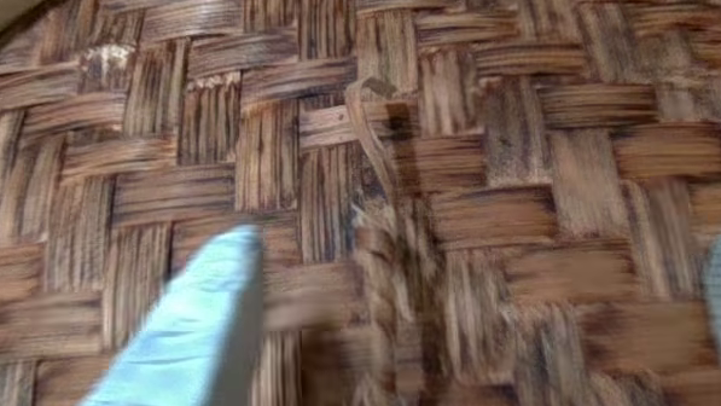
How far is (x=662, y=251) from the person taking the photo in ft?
0.487

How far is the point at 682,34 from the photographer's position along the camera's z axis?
17.4 cm

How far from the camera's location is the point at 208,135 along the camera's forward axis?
0.180m

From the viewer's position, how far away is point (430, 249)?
0.514 feet

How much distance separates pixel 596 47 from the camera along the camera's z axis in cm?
17.5

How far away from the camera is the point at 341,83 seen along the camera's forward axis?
0.180 metres

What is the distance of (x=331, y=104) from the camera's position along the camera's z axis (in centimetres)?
17.8

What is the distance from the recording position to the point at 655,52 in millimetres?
172

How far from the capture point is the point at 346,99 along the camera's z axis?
17.8cm
